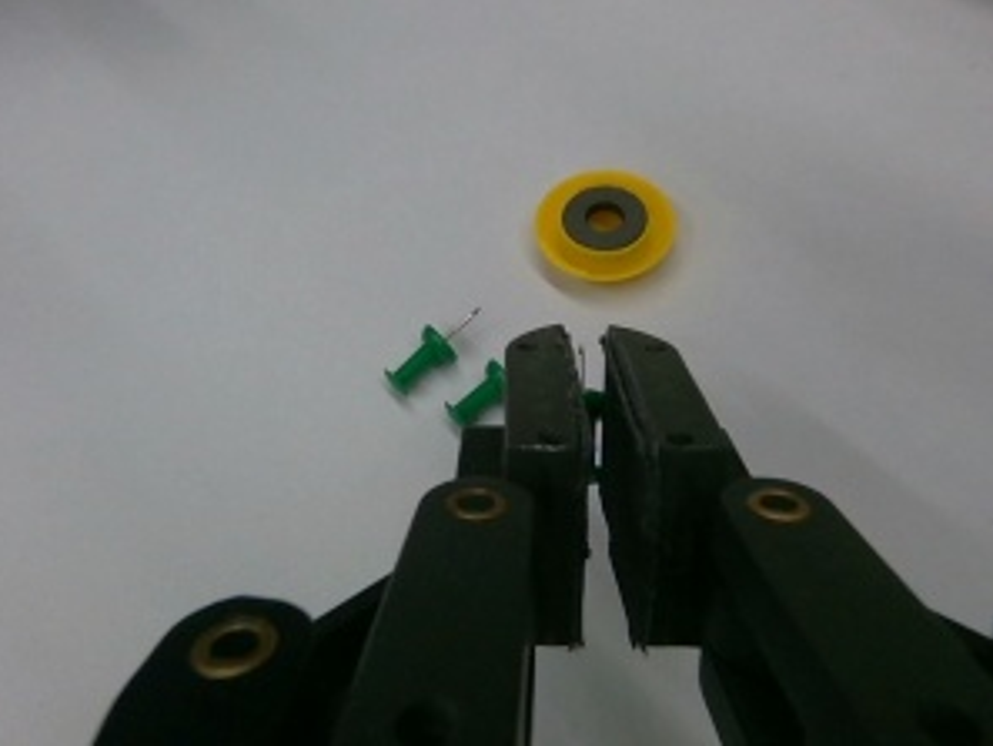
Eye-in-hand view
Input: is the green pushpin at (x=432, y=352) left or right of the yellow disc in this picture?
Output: left
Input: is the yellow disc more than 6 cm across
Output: no
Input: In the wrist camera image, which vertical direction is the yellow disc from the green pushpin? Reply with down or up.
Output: up
